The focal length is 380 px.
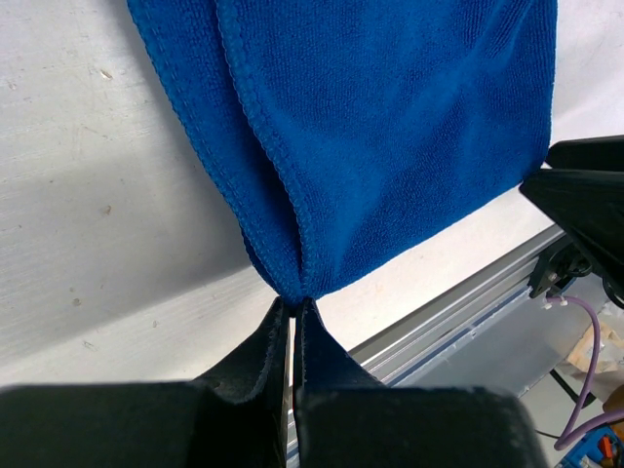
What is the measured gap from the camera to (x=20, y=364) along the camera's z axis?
129mm

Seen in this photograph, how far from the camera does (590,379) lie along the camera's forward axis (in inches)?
21.35

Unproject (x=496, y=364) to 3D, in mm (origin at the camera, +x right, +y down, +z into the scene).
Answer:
(247, 176, 522)

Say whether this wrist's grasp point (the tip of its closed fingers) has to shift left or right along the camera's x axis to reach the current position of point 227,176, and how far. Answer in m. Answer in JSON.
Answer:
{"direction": "left", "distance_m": 0.019}

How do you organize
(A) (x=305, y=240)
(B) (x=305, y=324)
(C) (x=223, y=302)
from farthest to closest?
(C) (x=223, y=302) > (A) (x=305, y=240) > (B) (x=305, y=324)

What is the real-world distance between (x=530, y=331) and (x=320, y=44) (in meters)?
0.544

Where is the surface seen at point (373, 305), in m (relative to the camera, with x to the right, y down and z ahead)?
(0.036, 0.044, 0.246)

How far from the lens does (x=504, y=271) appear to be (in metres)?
0.344

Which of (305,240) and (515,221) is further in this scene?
(515,221)

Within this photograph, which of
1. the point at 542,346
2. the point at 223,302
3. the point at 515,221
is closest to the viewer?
the point at 223,302

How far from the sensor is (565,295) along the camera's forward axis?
49.8cm

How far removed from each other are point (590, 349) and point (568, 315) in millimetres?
280

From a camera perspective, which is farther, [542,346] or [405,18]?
[542,346]

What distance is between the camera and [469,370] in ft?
1.510

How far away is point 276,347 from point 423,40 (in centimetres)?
11.9

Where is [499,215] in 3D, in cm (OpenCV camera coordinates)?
(13.3, -1.6, 27.8)

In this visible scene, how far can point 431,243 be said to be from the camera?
24.2 centimetres

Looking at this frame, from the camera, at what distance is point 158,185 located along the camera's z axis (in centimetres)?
12.2

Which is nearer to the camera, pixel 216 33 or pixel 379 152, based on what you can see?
pixel 216 33

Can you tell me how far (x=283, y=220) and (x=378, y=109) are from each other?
0.183 ft

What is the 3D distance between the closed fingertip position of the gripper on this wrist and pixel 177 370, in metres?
0.073

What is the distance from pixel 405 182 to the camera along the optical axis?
159 mm

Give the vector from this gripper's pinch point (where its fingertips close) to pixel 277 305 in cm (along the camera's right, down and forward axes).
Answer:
(-0.6, -0.1, -1.9)

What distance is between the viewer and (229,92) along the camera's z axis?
0.353 ft

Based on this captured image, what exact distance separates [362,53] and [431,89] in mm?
39

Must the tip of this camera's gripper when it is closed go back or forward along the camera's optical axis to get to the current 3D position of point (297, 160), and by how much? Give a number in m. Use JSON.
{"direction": "back", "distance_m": 0.025}
